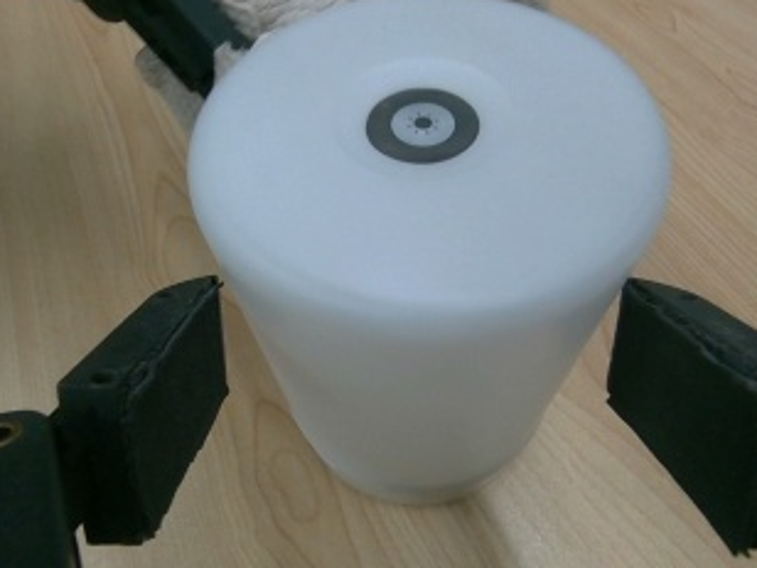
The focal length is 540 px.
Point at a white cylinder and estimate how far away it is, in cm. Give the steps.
Location: (431, 143)
Endpoints: (210, 101), (588, 331)
Size in the image = sqrt((588 - 210)**2 + (331 - 101)**2) = 442 px
True size ~ 6.8 cm
Distance from the camera = focal length * true size / size in the image = 540 * 6.8 / 442 = 8.3 cm
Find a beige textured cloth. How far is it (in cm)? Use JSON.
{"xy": [264, 3], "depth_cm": 13.2}
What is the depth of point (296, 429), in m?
0.18
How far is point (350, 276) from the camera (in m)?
0.07
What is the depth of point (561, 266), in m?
0.07
